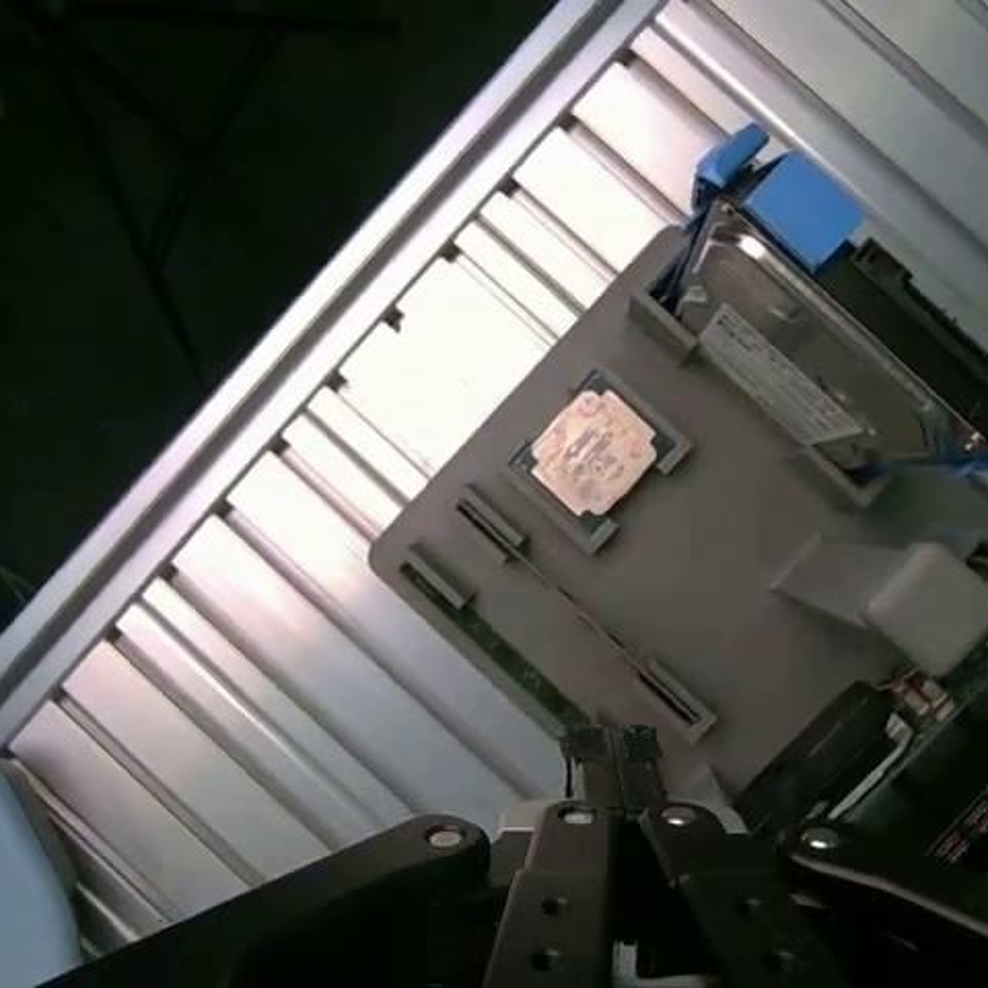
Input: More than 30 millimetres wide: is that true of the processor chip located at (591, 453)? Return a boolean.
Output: true
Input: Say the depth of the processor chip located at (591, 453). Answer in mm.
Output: 348 millimetres.
